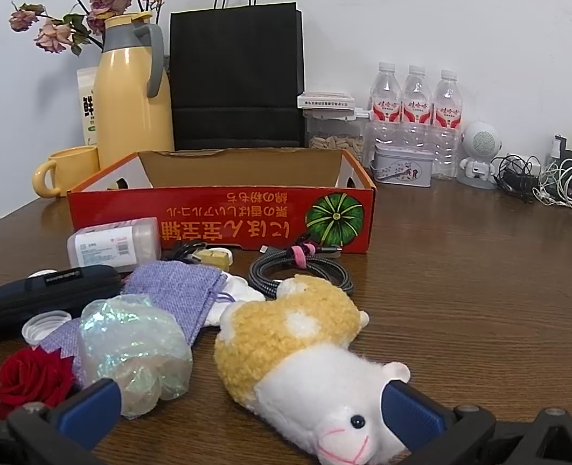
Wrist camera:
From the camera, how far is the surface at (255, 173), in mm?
Approximately 616 mm.
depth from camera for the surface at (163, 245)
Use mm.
About 416 mm.
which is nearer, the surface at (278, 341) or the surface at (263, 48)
Looks like the surface at (278, 341).
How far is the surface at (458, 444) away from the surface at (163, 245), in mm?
387 mm or so.
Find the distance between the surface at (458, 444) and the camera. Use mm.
Around 69 mm.
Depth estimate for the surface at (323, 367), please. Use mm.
Maybe 184 mm.
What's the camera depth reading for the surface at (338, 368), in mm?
Close to 183 mm.
